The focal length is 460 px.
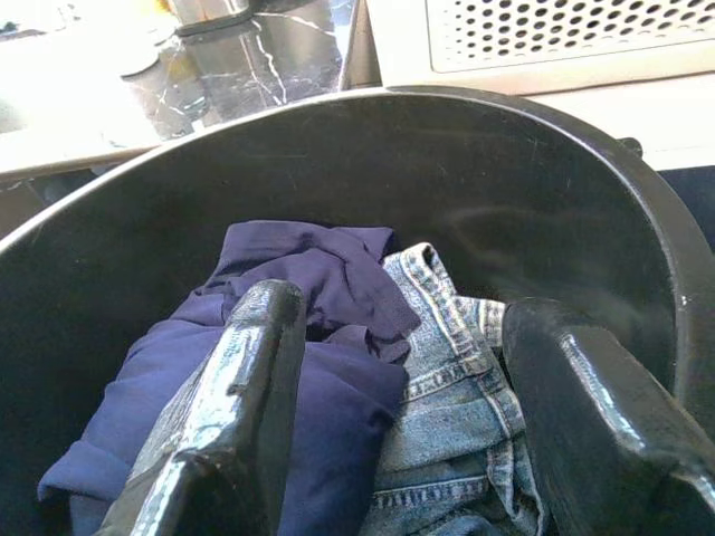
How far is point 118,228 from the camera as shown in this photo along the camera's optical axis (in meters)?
0.278

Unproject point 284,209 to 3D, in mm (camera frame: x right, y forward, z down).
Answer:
(-52, 311, -38)

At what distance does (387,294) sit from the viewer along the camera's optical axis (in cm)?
26.4

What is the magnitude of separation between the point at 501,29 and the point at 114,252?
0.252 m

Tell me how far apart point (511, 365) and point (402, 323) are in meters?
0.156

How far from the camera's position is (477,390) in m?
0.227

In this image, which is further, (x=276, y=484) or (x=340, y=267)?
(x=340, y=267)

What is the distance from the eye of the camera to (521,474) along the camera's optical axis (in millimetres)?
206

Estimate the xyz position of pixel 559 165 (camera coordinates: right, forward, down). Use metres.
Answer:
(0.088, 0.200, -0.044)

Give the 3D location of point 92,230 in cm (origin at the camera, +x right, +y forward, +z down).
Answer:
(-15.8, 26.7, -2.1)

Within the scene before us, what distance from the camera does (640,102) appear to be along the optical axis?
24.4 cm

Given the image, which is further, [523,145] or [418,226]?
[418,226]

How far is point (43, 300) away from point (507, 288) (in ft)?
0.881

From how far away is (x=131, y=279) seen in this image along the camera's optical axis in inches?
11.50

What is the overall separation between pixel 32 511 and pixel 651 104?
0.372m

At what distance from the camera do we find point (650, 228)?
142mm

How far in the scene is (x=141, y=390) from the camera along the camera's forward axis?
8.68 inches

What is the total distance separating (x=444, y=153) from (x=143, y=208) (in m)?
0.186

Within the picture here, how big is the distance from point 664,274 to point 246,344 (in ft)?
0.400

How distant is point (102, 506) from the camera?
0.605ft

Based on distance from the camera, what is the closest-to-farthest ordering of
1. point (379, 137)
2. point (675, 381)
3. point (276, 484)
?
point (276, 484), point (675, 381), point (379, 137)

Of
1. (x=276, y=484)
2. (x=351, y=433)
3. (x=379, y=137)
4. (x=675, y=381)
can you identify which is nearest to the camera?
(x=276, y=484)

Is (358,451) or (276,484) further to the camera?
(358,451)
